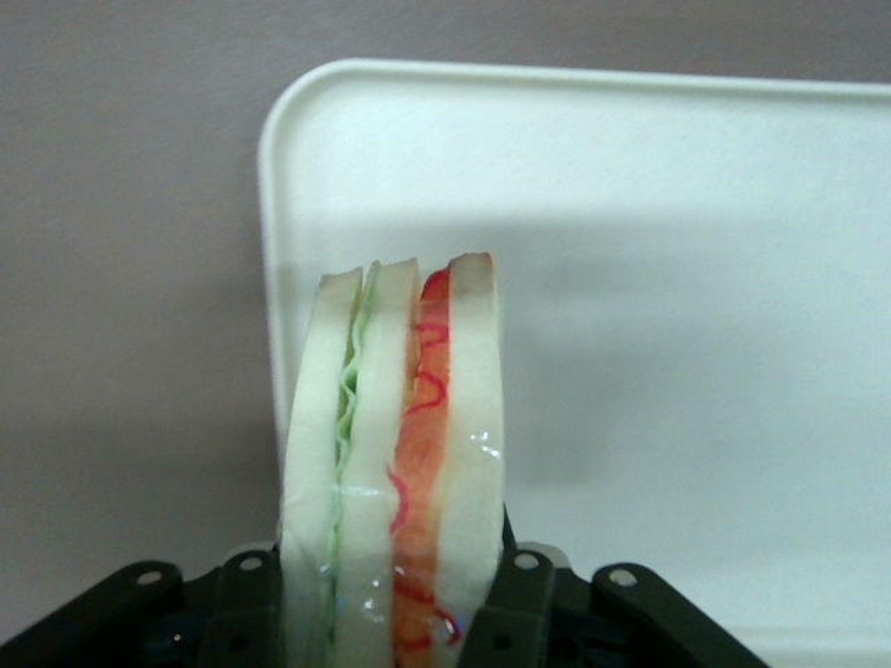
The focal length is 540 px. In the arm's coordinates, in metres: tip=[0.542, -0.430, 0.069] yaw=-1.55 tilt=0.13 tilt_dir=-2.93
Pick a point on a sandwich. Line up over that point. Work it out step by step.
Sandwich: pixel (396, 459)
Going straight down, the gripper lands at: (415, 419)
Error right in the picture ≈ 0.000 m
Error up in the picture ≈ 0.041 m (as if seen from straight overhead; perspective puts the point's pixel below the landing spot)
Picture right, in the arm's axes = (cos(yaw), sin(yaw)) = (cos(-1.55), sin(-1.55)) = (0.021, -1.000)
Picture up, in the arm's axes = (-sin(yaw), cos(yaw)) = (1.000, 0.021)
Move = error right · picture right + error up · picture up = 0.000 · (0.021, -1.000) + 0.041 · (1.000, 0.021) = (0.041, 0.001) m
Goal = tip + move = (0.542, -0.430) + (0.041, 0.001) = (0.583, -0.429) m
Length of the move = √(0.041² + 0.001²) = 0.041 m
Lined up to begin with (within 0.02 m)? 0.041 ≥ 0.02, so no
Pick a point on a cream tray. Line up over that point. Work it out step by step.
Cream tray: pixel (668, 280)
Going straight down, the gripper lands at: (415, 419)
Error right in the picture ≈ 0.101 m
Error up in the picture ≈ 0.058 m
Picture right, in the arm's axes = (cos(yaw), sin(yaw)) = (cos(-1.55), sin(-1.55)) = (0.021, -1.000)
Picture up, in the arm's axes = (-sin(yaw), cos(yaw)) = (1.000, 0.021)
Move = error right · picture right + error up · picture up = 0.101 · (0.021, -1.000) + 0.058 · (1.000, 0.021) = (0.060, -0.100) m
Goal = tip + move = (0.542, -0.430) + (0.060, -0.100) = (0.602, -0.530) m
Length of the move = √(0.060² + (-0.100)²) = 0.117 m
Lined up to begin with (within 0.02 m)? 0.117 ≥ 0.02, so no
